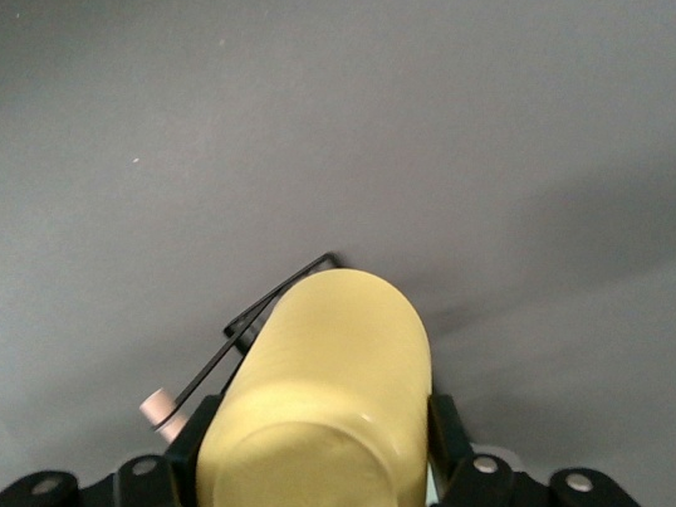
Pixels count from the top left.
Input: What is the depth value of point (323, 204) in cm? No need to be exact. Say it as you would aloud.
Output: forty centimetres
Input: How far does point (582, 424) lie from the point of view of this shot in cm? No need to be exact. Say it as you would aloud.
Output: forty-one centimetres
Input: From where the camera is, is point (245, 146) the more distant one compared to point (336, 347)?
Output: yes
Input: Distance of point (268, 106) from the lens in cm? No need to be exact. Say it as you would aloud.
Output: thirty-eight centimetres
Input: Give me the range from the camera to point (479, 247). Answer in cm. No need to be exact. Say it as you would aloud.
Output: thirty-eight centimetres
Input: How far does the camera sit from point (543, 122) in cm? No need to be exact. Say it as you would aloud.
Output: thirty-four centimetres
